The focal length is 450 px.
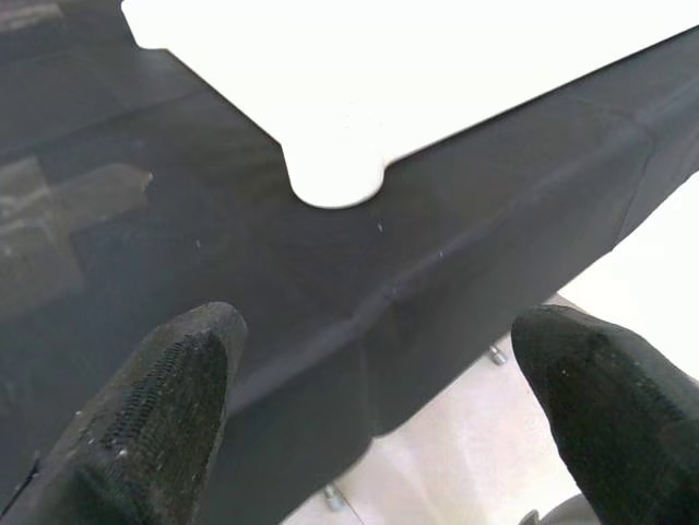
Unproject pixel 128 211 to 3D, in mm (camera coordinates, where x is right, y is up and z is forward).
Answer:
(-129, 28, 257)

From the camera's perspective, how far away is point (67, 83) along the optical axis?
1.274 ft

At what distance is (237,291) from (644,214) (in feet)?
1.046

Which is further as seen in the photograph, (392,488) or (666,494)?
(392,488)

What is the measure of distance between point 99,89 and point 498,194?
0.339m

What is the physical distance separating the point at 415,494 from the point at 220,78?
0.781 meters

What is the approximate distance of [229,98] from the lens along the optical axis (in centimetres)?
33.9

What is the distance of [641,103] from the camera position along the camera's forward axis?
0.303 meters

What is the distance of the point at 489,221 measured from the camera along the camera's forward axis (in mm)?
238

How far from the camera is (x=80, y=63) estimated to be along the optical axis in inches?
16.50

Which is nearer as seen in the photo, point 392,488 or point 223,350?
point 223,350

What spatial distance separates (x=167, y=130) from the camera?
0.317 metres

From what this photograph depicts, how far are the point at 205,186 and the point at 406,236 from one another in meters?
0.126

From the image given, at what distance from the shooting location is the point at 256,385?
176 millimetres

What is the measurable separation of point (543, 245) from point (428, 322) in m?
0.095

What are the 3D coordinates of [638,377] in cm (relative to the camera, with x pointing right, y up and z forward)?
(4.3, -1.8, 6.6)

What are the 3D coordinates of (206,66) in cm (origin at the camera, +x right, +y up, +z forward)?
(-12.2, 16.3, 37.4)

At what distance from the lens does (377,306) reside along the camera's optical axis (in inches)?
8.01

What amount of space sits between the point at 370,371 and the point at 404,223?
0.078 metres

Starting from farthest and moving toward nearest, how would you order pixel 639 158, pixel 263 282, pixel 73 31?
1. pixel 73 31
2. pixel 639 158
3. pixel 263 282

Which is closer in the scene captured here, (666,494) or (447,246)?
(666,494)

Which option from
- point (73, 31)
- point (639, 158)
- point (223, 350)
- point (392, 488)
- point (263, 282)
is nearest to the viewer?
point (223, 350)

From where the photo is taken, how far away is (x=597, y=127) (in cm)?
28.6
